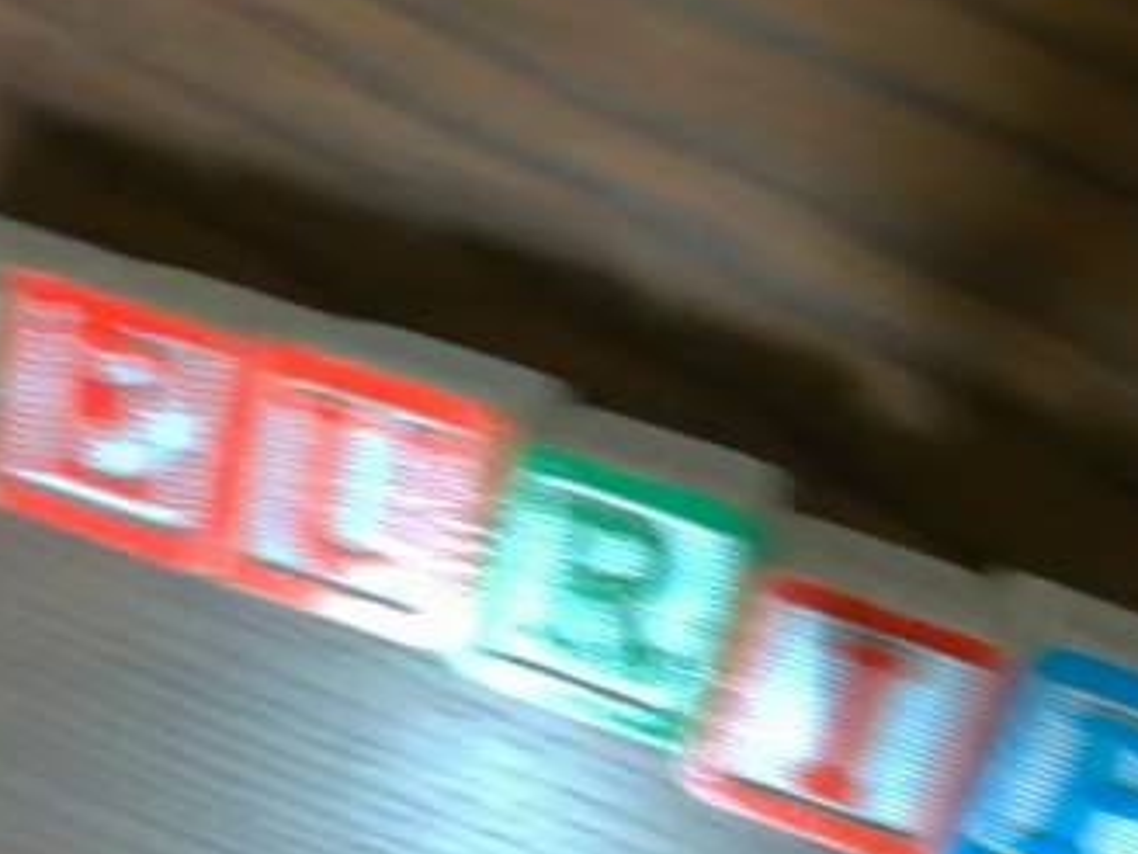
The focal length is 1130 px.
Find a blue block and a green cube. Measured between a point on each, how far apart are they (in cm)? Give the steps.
Blue block: pixel (1125, 779), depth: about 12.3 cm
Green cube: pixel (626, 557), depth: about 12.5 cm
Gap in the image plane: about 6.0 cm
Depth gap = 12.5 - 12.3 = 0.2 cm
Total distance = sqrt(gap in the image plane^2 + depth gap^2) = sqrt(6.0^2 + 0.2^2) = 6.0 cm
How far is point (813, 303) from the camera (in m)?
0.144
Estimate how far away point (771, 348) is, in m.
0.146
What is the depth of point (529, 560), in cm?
12.6
